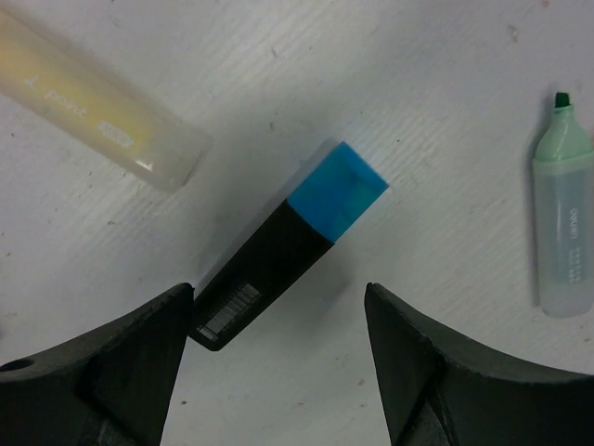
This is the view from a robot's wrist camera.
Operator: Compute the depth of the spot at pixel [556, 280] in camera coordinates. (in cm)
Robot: 16
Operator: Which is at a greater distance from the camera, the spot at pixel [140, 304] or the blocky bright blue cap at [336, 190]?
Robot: spot at pixel [140, 304]
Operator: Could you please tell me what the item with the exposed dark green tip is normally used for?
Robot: Marking or highlighting
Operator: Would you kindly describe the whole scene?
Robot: A black two-fingered gripper reaches in from the bottom over a pale, slightly speckled surface. Between and beyond its fingers lies a black stick-like item with a bright blue end. A yellowish, translucent item is partly visible at the upper left, and a pale green marker with a dark tip lies on the right.
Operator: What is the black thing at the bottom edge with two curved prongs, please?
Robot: A robot gripper
